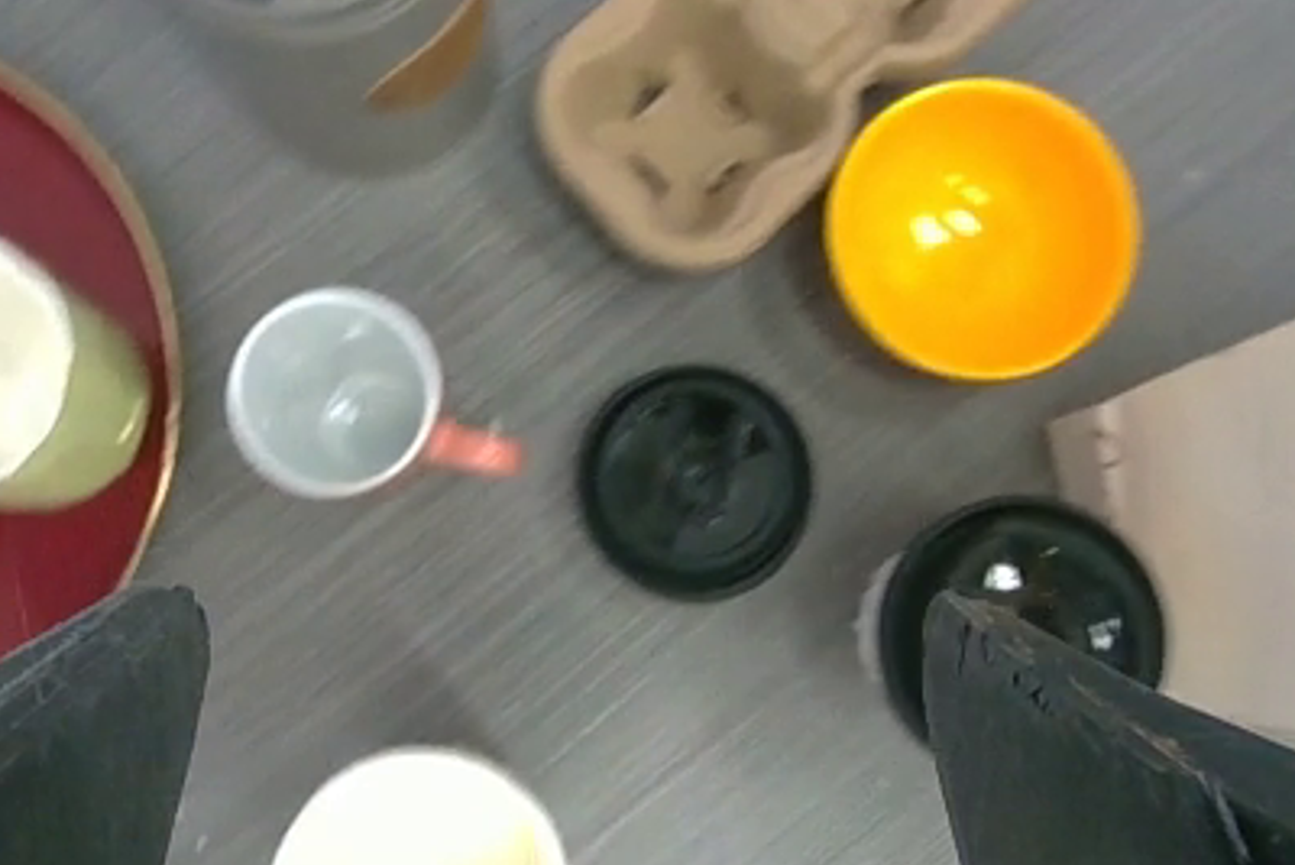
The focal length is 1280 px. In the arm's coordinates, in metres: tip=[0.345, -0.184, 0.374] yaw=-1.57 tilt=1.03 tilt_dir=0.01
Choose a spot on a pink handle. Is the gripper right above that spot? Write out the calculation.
Pink handle: pixel (461, 448)
Where the gripper would land: (582, 641)
Gap right in the picture ≈ -0.041 m
Gap up in the picture ≈ 0.065 m
Picture right, in the arm's axes = (cos(yaw), sin(yaw)) = (cos(-1.57), sin(-1.57)) = (0.001, -1.000)
Picture up, in the arm's axes = (-sin(yaw), cos(yaw)) = (1.000, 0.001)
Move = gap right × picture right + gap up × picture up = -0.041 × (0.001, -1.000) + 0.065 × (1.000, 0.001) = (0.065, 0.041) m
Goal = tip + move = (0.345, -0.184) + (0.065, 0.041) = (0.410, -0.143) m
Distance to move = √(0.065² + 0.041²) = 0.077 m
Lined up (within 0.02 m)? 0.077 ≥ 0.02, so no
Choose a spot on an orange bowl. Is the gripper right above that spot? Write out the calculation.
Orange bowl: pixel (985, 208)
Where the gripper would land: (582, 641)
Gap right in the picture ≈ 0.157 m
Gap up in the picture ≈ 0.166 m
Picture right, in the arm's axes = (cos(yaw), sin(yaw)) = (cos(-1.57), sin(-1.57)) = (0.001, -1.000)
Picture up, in the arm's axes = (-sin(yaw), cos(yaw)) = (1.000, 0.001)
Move = gap right × picture right + gap up × picture up = 0.157 × (0.001, -1.000) + 0.166 × (1.000, 0.001) = (0.166, -0.157) m
Goal = tip + move = (0.345, -0.184) + (0.166, -0.157) = (0.511, -0.341) m
Distance to move = √(0.166² + (-0.157)²) = 0.228 m
Lined up (within 0.02 m)? 0.228 ≥ 0.02, so no
